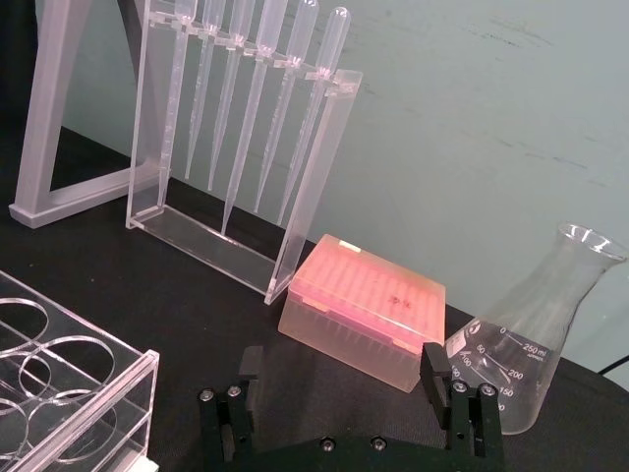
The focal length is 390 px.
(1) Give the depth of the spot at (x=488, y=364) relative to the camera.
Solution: 0.270 m.
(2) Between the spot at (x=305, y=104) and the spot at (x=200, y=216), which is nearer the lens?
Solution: The spot at (x=200, y=216).
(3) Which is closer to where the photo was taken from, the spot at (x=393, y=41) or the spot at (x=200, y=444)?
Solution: The spot at (x=200, y=444).
